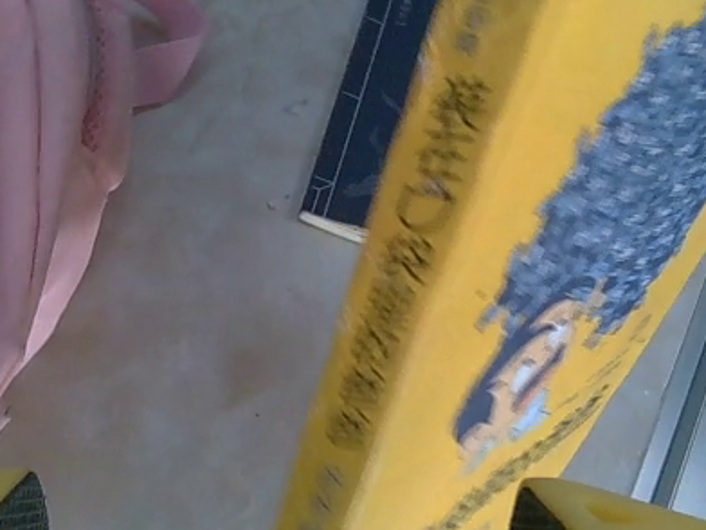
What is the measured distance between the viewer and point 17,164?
0.208m

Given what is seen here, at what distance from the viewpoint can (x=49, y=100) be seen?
0.214m

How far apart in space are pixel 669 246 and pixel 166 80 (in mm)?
226

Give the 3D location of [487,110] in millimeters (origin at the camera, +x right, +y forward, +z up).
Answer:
(16, 89, 19)

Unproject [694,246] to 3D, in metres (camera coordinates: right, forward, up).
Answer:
(0.089, 0.196, 0.005)

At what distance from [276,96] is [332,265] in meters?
0.088

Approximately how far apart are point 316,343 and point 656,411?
6.34 inches

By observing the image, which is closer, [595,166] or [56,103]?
[595,166]

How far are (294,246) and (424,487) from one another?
180mm

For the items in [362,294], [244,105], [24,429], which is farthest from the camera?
[244,105]

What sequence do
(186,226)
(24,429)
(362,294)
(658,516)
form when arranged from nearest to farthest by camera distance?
1. (658,516)
2. (362,294)
3. (24,429)
4. (186,226)

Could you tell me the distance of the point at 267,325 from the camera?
29.3 cm

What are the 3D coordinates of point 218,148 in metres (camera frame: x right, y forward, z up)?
(-0.061, 0.316, 0.053)

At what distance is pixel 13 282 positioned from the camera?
7.89 inches

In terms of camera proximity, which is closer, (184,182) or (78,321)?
(78,321)

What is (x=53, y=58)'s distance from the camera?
0.710 feet

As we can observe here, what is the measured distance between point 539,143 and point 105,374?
0.213 m

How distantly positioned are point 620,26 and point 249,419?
0.709 feet

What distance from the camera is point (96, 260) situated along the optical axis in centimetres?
27.9

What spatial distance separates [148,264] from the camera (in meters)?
0.286

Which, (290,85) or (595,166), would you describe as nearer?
(595,166)

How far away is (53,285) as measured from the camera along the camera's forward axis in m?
0.240

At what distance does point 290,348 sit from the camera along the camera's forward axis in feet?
0.960
